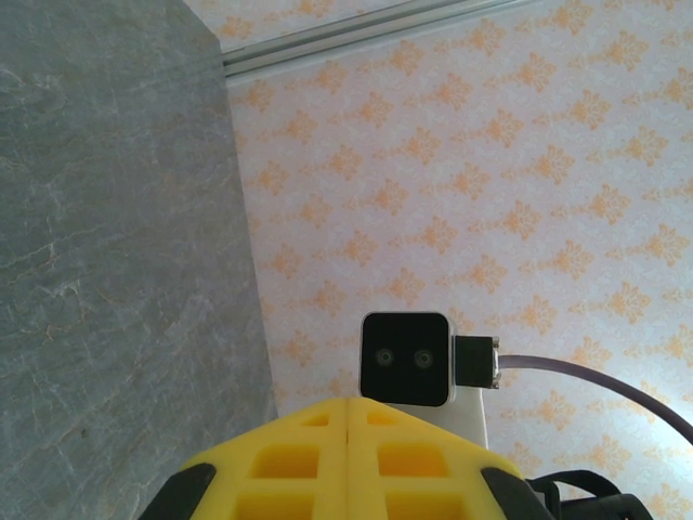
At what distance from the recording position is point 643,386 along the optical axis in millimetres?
599

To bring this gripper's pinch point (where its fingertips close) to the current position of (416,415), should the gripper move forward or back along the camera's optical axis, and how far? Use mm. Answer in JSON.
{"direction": "forward", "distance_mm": 92}

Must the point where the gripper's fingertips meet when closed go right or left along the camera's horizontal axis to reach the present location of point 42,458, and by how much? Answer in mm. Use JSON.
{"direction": "left", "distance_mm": 188}

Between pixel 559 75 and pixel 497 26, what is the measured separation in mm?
118

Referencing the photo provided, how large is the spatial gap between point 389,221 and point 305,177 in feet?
0.507

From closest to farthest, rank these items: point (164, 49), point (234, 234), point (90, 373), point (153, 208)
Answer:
1. point (90, 373)
2. point (153, 208)
3. point (164, 49)
4. point (234, 234)

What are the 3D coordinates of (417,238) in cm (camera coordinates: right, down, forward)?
(11.8, -3.4, 66.0)

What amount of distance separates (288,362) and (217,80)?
0.447 meters

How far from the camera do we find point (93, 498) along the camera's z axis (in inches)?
11.61

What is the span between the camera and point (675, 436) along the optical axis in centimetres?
58.7

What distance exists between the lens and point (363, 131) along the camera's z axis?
678 mm

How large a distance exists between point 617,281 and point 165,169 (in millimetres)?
616

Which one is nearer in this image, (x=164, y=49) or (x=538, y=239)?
(x=164, y=49)

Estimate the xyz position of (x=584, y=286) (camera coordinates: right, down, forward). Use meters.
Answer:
(0.352, 0.037, 0.613)

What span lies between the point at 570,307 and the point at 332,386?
0.377 meters

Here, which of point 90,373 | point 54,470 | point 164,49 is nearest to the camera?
point 54,470

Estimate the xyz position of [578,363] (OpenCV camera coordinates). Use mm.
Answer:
(345, 149, 614)

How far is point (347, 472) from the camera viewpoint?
62 mm

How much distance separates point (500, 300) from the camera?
63.6cm

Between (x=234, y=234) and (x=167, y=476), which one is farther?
(x=234, y=234)

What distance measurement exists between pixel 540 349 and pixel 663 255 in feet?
0.699

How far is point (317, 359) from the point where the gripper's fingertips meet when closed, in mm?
606

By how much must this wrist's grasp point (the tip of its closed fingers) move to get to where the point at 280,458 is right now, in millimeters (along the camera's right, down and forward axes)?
(-11, -1, -22)

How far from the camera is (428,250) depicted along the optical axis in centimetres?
65.7

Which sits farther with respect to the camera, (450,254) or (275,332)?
(275,332)

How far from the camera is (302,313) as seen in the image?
69.1cm

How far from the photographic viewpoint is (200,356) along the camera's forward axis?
0.459 meters
